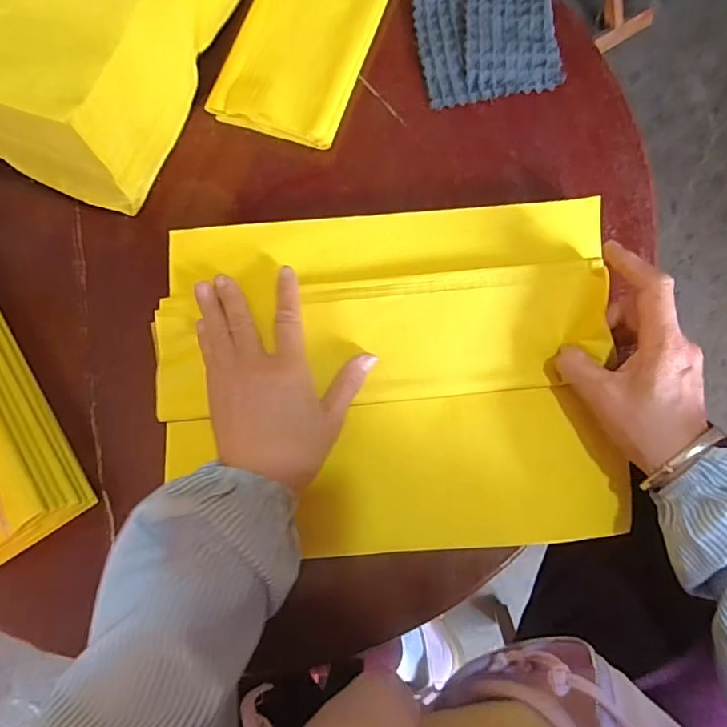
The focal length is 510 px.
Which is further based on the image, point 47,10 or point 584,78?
point 584,78

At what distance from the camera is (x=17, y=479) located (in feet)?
1.16

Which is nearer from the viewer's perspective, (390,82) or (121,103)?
(121,103)

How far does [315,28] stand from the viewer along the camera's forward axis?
0.46m

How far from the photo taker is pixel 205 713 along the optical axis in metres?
0.25

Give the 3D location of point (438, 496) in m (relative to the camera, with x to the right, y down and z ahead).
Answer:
(0.057, 0.101, 0.389)

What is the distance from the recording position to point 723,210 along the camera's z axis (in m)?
1.00

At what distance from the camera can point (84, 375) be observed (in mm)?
435

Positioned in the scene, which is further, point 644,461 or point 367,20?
point 367,20

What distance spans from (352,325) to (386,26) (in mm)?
300

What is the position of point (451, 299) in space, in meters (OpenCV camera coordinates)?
(0.069, -0.050, 0.396)

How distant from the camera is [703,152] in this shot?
100.5cm

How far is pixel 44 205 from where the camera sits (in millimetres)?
460

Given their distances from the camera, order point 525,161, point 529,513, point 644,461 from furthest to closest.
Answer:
point 525,161, point 529,513, point 644,461

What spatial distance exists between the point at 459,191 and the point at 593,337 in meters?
0.17

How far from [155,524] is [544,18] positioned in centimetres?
52.5

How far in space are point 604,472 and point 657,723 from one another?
0.579ft

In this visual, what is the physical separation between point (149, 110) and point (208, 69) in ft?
0.34

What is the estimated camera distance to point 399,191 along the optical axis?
44.6 cm

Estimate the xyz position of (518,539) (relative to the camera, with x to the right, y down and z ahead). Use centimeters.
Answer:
(11.9, 13.4, 38.9)

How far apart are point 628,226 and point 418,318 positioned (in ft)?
0.70

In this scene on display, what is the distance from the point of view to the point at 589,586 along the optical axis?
402 millimetres

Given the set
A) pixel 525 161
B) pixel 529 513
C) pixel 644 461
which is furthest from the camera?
pixel 525 161
